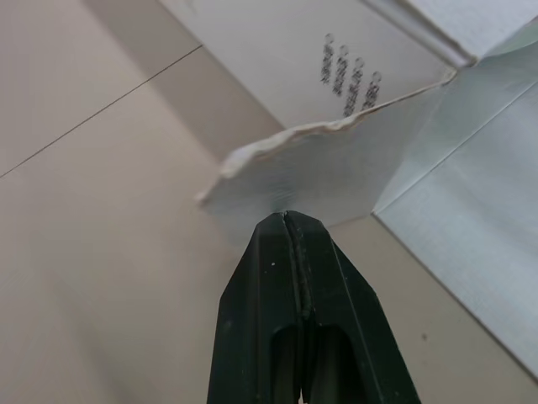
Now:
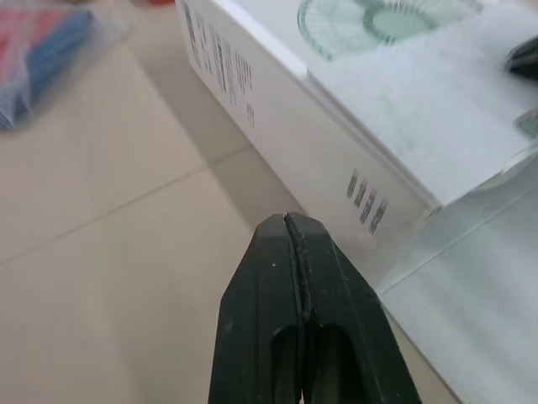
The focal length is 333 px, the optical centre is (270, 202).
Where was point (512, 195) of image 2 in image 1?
out of view
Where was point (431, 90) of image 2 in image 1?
out of view
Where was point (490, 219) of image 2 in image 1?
[521, 93]
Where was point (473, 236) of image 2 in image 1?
[499, 118]
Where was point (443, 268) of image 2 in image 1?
[462, 167]
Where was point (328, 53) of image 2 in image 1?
out of view
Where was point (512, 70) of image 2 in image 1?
out of view
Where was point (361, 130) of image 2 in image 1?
out of view
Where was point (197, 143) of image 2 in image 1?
[131, 53]
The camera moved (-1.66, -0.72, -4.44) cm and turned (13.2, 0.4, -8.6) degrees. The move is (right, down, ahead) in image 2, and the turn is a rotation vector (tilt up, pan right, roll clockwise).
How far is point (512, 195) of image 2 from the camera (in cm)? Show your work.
Match in image 1: out of view, so can't triangulate
Depth by eye ≈ 21.7 cm
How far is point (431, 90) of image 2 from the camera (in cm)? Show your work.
Match in image 1: out of view, so can't triangulate
Depth by eye ≈ 14.7 cm
